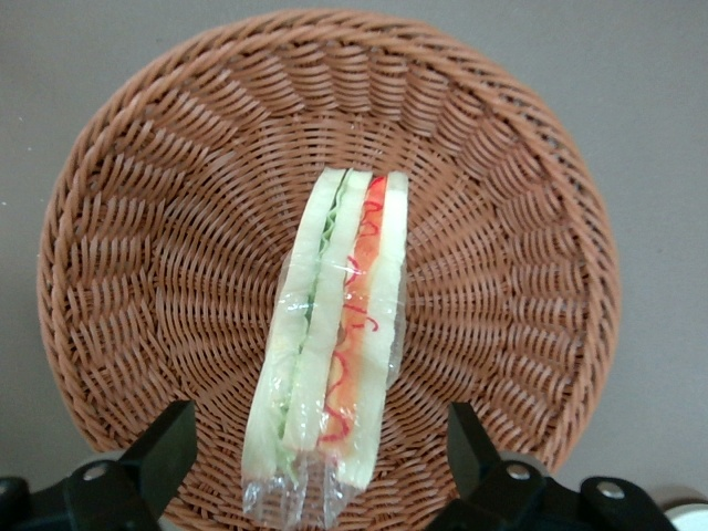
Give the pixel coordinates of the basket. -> (167, 221)
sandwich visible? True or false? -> true
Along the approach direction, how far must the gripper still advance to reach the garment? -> The camera can't see the garment from here.
